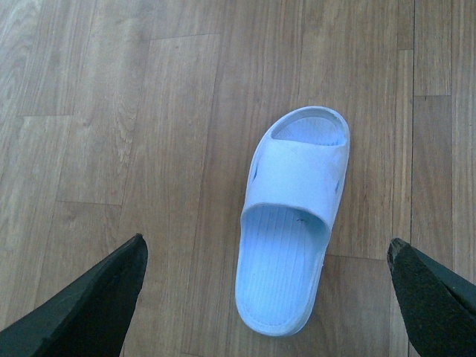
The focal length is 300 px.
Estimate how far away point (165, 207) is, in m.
0.37
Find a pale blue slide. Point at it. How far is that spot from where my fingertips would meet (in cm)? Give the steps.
Where the fingertips would meet: pixel (263, 244), depth ≈ 10.2 cm
Pale blue slide: pixel (268, 245), depth ≈ 29.3 cm
Forward = object depth - fingertip depth = 29.3 - 10.2 = 19.1 cm
Right of the fingertips ≈ 2.2 cm
Down from the fingertips ≈ 4.1 cm
Distance = sqrt(forward^2 + right^2 + down^2) = sqrt(19.1^2 + 2.2^2 + 4.1^2) = 19.7 cm
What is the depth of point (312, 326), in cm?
28.8
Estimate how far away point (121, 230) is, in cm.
37.5
